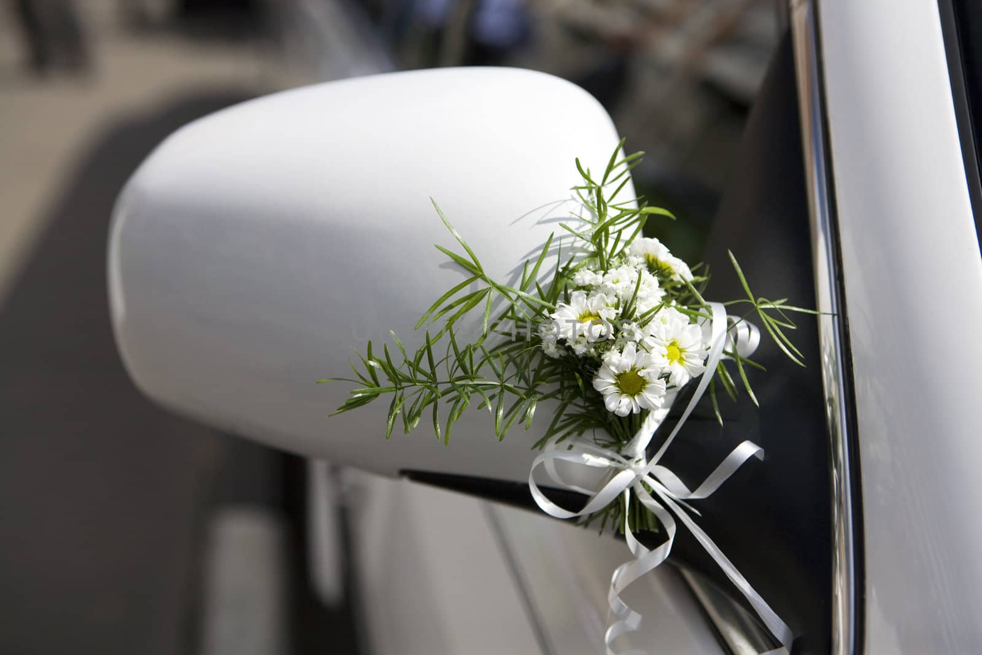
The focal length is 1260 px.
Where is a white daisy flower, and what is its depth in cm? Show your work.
Location: (630, 381)
Edges: (607, 353), (654, 409)
Size in pixels = √((654 - 607)² + (409 - 353)²) = 73 px
True size ≈ 2.9 cm
Depth = focal length × true size / size in pixels = 1260 × 2.9 / 73 = 50.1 cm
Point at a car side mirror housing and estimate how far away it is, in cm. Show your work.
Location: (340, 248)
Edges: (127, 370), (595, 103)
Size in pixels = √((595 - 127)² + (370 - 103)²) = 539 px
True size ≈ 23.4 cm
Depth = focal length × true size / size in pixels = 1260 × 23.4 / 539 = 54.7 cm
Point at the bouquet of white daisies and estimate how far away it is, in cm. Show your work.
Location: (572, 334)
Edges: (320, 381), (808, 310)
Size in pixels = √((808 - 320)² + (381 - 310)²) = 493 px
True size ≈ 20.5 cm
Depth = focal length × true size / size in pixels = 1260 × 20.5 / 493 = 52.4 cm
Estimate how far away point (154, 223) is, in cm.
56.0
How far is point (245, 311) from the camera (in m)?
0.55
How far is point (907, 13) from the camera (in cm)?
56.6
